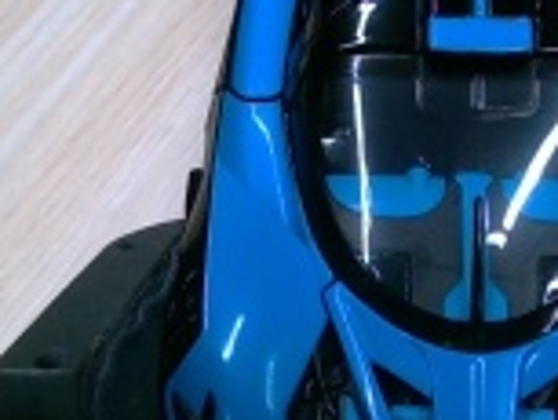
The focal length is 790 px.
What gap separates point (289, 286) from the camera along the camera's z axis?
7.8cm

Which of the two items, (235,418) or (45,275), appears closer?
(235,418)

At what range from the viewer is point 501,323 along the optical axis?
0.239 ft

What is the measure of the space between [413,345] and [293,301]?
1.2cm

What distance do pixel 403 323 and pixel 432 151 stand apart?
1.8 centimetres

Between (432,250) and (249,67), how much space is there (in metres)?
0.029

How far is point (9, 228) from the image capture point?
0.420 ft

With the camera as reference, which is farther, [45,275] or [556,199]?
[45,275]

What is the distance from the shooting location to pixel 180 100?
0.134m

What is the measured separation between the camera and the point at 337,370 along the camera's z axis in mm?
74

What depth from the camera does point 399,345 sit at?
73 mm

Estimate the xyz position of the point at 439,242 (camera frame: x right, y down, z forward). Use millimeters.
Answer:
(16, 3, 77)

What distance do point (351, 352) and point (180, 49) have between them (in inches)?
3.15

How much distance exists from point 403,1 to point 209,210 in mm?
30

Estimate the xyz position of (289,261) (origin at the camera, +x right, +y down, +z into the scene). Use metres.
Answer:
(0.001, 0.005, 0.079)

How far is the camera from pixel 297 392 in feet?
0.243

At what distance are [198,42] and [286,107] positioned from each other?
59mm

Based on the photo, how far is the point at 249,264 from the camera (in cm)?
7.9

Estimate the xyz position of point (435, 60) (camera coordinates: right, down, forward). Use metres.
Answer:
(0.016, -0.015, 0.081)

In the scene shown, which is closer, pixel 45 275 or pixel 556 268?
pixel 556 268

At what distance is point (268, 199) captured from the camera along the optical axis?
0.082 meters
